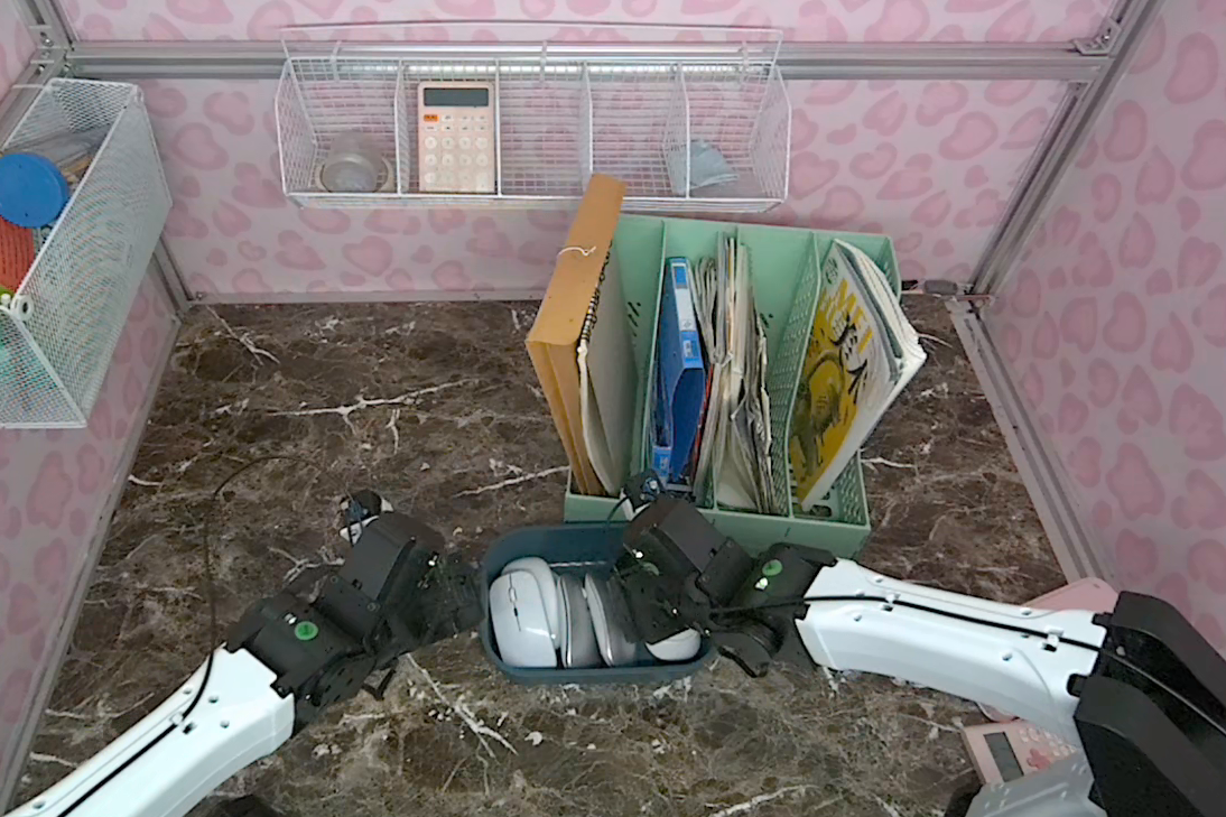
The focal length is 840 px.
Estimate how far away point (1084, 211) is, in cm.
105.0
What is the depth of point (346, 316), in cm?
121.6
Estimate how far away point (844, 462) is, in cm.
93.6
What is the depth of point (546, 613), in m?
0.875
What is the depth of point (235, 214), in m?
1.164
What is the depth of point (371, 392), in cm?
112.6
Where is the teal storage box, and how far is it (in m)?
(559, 541), 0.951 m
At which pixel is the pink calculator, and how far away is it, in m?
(455, 135), 0.959 m
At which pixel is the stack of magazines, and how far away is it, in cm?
(737, 336), 89.4 cm
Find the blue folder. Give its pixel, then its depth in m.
(678, 445), 0.974 m
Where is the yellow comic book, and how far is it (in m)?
(870, 343), 0.844 m
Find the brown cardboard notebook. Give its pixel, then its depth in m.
(554, 342), 0.734 m
